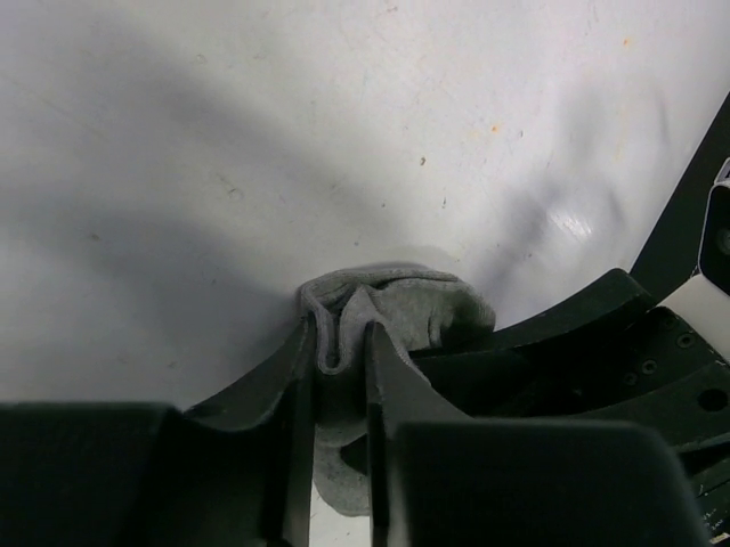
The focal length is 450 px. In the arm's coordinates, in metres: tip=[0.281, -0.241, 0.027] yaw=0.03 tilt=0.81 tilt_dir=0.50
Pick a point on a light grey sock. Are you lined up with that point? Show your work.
Light grey sock: at (427, 308)
Spot straight below the gripper: (327, 316)
Offset right in the image ≈ 0.043 m
Offset up in the image ≈ -0.011 m
Image right, in the arm's axes = (cos(yaw), sin(yaw)) = (cos(0.03), sin(0.03)) = (1.000, 0.030)
Image up, in the arm's axes = (-sin(yaw), cos(yaw)) = (-0.030, 1.000)
Move = offset right × image right + offset up × image up = 0.043 × (1.000, 0.030) + (-0.011) × (-0.030, 1.000) = (0.043, -0.010) m
Target = tip + move = (0.281, -0.241) + (0.043, -0.010) = (0.324, -0.251) m
Length of the move = √(0.043² + (-0.010)²) = 0.044 m
Lined up (within 0.02 m)? 0.044 ≥ 0.02, so no
